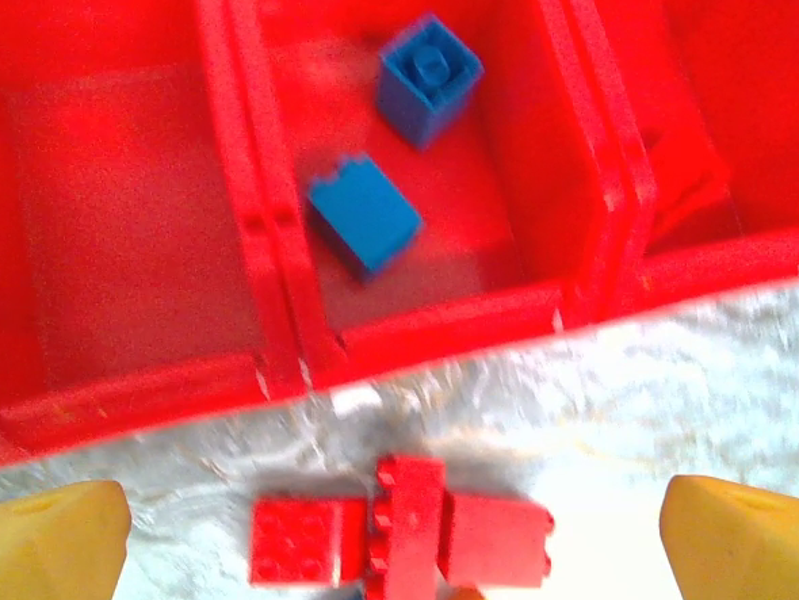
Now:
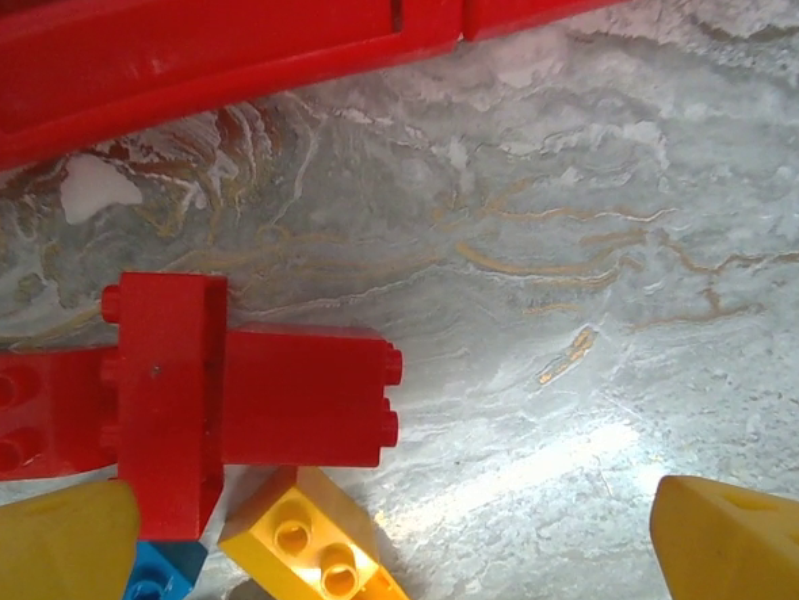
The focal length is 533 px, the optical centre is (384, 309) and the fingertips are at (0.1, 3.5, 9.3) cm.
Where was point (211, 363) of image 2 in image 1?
[442, 516]
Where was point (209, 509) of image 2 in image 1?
out of view
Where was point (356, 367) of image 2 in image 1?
[527, 525]
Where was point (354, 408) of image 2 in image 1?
[526, 551]
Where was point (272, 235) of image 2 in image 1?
[459, 428]
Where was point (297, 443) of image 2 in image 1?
[493, 572]
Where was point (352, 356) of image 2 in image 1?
[525, 517]
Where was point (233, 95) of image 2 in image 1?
[457, 351]
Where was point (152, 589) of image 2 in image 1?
out of view
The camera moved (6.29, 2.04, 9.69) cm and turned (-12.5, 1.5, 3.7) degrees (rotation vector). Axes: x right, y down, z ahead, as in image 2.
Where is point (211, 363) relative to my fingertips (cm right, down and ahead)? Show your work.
Same point in image 1: (442, 516)
Lens distortion: small
Without the rotation = (442, 516) rotated by (12.5, -1.5, -3.7) degrees = (434, 387)
Disparity in x = 434 - 211 = 223 px
Pixels from centre = 434 - 384 = 50 px
Depth = (focal length × move right - pixels from centre × move ahead) / disparity = (533 × 6.29 - 50 × 9.69) / 223 = (3352.57 - 484.5) / 223 = 2868.07 / 223 = 12.9 cm
Right of the camera = (x - centre x) × depth / focal length = (211 - 384) × 12.9 / 533 = -4.2 cm
Down from the camera = (y - centre y) × depth / focal length = (363 - 309) × 12.9 / 533 = 1.3 cm
From the fingertips = (right, down, depth) - fingertips = (-4.2, 1.3, 12.9) - (0.1, 3.5, 9.3) = (-4.3, -2.2, 3.6) cm
Between the fingers? no
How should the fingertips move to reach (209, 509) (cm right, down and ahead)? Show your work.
Same point in image 1: out of view, so can't triangulate
Estimated depth ≈ 13.6 cm
Right of the camera = (x - centre x) × depth / focal length = (209 - 384) × 13.6 / 533 = -4.5 cm
Down from the camera = (y - centre y) × depth / focal length = (509 - 309) × 13.6 / 533 = 5.1 cm
From the fingertips = (right, down, depth) - fingertips = (-4.5, 5.1, 13.6) - (0.1, 3.5, 9.3) = (-4.6, 1.6, 4.3) cm
Between the fingers? no
